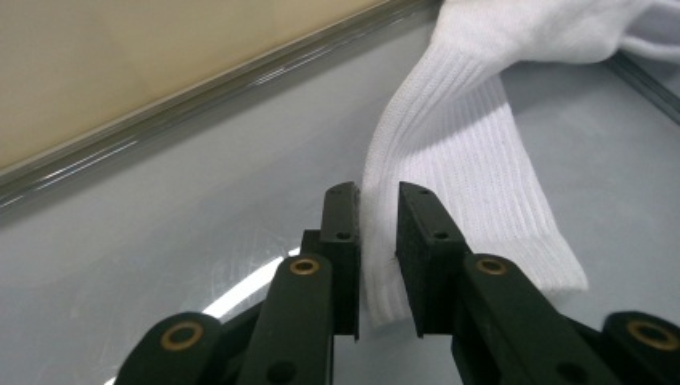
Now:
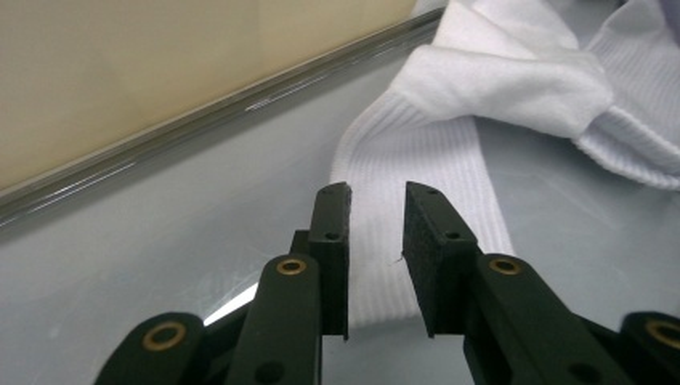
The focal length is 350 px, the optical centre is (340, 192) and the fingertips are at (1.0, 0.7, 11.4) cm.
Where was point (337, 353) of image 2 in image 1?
[349, 352]
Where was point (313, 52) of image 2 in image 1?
[329, 17]
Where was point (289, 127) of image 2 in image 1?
[305, 100]
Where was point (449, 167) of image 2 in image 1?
[483, 139]
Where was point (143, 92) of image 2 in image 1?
[145, 61]
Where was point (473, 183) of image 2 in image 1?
[509, 156]
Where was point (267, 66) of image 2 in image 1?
[278, 34]
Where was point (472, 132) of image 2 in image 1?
[502, 93]
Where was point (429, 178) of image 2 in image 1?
[460, 153]
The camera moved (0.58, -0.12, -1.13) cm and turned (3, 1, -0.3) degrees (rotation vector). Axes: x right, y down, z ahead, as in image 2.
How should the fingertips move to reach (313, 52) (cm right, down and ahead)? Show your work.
Same point in image 1: (329, 17)
Lens distortion: small
Corrected for the turn = (329, 17) rotated by (-3, -1, 0.3) degrees = (324, 39)
Parallax in y = 39 - 52 = -13 px
Pixels from centre = 39 - 192 = -153 px
Depth = (focal length * move down - pixels from centre * move ahead) / parallax = (350 * (-0.12) - (-153) * (-1.13)) / (-13) = (-42 - 172.89) / (-13) = -214.89 / (-13) = 16.5 cm
Right of the camera = (x - centre x) * depth / focal length = (313 - 340) * 16.5 / 350 = -1.3 cm
Down from the camera = (y - centre y) * depth / focal length = (52 - 192) * 16.5 / 350 = -6.6 cm
Offset = (right, down, depth) - fingertips = (-1.3, -6.6, 16.5) - (1.0, 0.7, 11.4) = (-2.3, -7.3, 5.1) cm
Between the fingers? no
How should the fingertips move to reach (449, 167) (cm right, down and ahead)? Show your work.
Same point in image 1: (483, 139)
Lens distortion: small
Corrected for the turn = (483, 139) rotated by (-3, -1, 0.3) degrees = (475, 159)
Parallax in x = 475 - 449 = 26 px
Pixels from centre = 475 - 340 = 135 px
Depth = (focal length * move right - pixels from centre * move ahead) / parallax = (350 * 0.58 - 135 * (-1.13)) / 26 = (203 - (-152.55)) / 26 = 355.55 / 26 = 13.7 cm
Right of the camera = (x - centre x) * depth / focal length = (449 - 340) * 13.7 / 350 = 4.3 cm
Down from the camera = (y - centre y) * depth / focal length = (167 - 192) * 13.7 / 350 = -1.0 cm
Offset = (right, down, depth) - fingertips = (4.3, -1.0, 13.7) - (1.0, 0.7, 11.4) = (3.3, -1.7, 2.3) cm
Between the fingers? no
